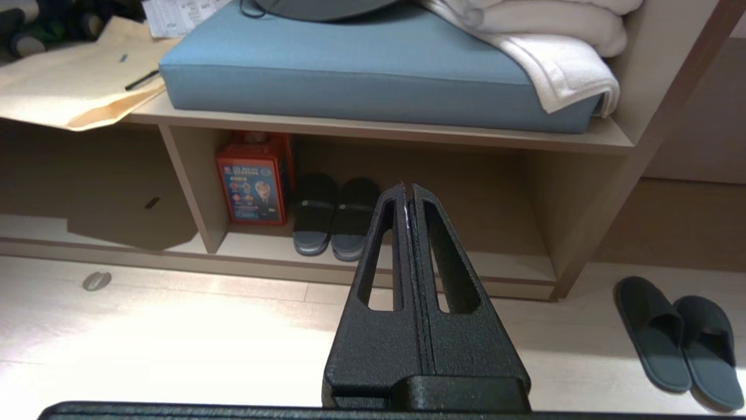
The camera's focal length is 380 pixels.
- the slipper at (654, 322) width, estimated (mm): 110
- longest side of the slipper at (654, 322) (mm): 260
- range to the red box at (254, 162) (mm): 831
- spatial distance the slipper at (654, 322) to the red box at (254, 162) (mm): 947
